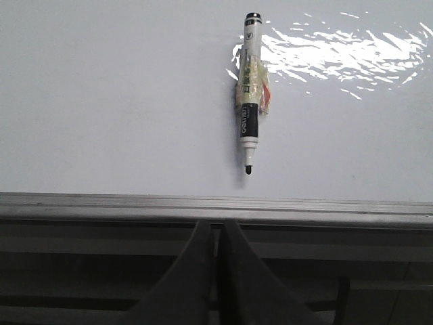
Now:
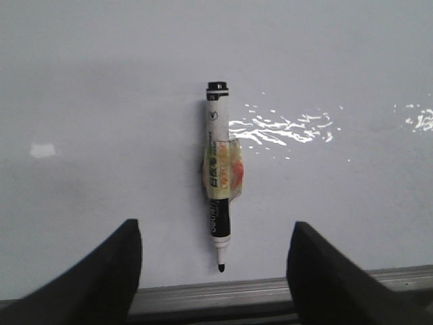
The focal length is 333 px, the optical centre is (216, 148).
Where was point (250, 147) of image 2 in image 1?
[276, 81]
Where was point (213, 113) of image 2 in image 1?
[249, 34]
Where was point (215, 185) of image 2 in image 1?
[247, 91]
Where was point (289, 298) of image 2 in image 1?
[311, 216]
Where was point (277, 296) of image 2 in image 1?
[298, 214]
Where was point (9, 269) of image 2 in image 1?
[56, 164]
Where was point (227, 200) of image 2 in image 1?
[257, 106]
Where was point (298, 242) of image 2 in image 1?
on the gripper
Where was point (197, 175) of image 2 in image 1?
[230, 99]
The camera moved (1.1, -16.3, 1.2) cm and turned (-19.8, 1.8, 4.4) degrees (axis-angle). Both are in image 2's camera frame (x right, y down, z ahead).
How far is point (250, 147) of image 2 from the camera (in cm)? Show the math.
In image 1: (276, 81)
Lens distortion: small
Corrected for the turn = (276, 81) rotated by (19.8, -1.8, -4.4) degrees = (262, -58)
Parallax in y = -58 - 147 = -205 px
Pixels from centre = -58 - 148 = -206 px
Depth = (focal length × move down - pixels from centre × move ahead) / parallax = (333 × (-16.3) - (-206) × 1.2) / (-205) = (-5427.9 - (-247.2)) / (-205) = -5180.7 / (-205) = 25.3 cm
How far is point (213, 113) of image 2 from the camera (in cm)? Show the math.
In image 1: (249, 34)
Lens distortion: small
Corrected for the turn = (249, 34) rotated by (19.8, -1.8, -4.4) degrees = (228, -121)
Parallax in y = -121 - 113 = -234 px
Pixels from centre = -121 - 148 = -269 px
Depth = (focal length × move down - pixels from centre × move ahead) / parallax = (333 × (-16.3) - (-269) × 1.2) / (-234) = (-5427.9 - (-322.8)) / (-234) = -5105.1 / (-234) = 21.8 cm
